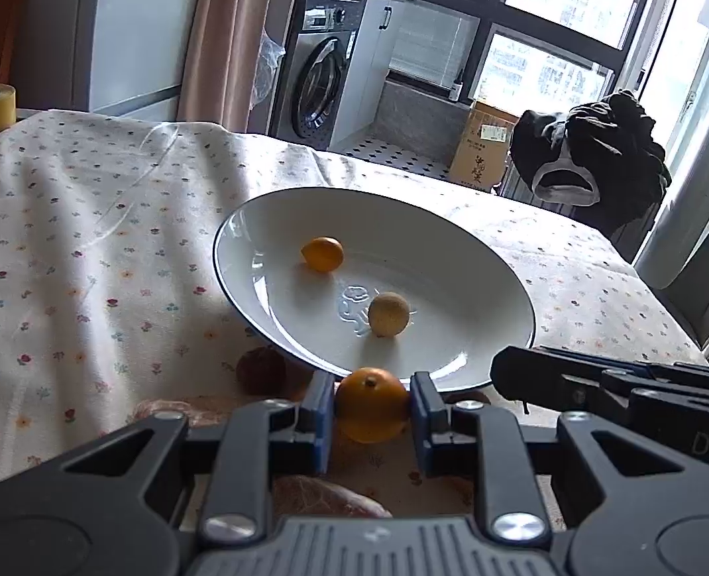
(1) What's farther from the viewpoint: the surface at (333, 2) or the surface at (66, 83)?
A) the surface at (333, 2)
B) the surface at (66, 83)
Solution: A
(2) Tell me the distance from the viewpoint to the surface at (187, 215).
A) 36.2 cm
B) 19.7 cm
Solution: A
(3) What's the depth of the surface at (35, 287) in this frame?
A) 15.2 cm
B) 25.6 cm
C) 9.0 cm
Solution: B
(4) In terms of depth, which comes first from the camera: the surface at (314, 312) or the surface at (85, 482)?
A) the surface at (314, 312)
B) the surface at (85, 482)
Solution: B
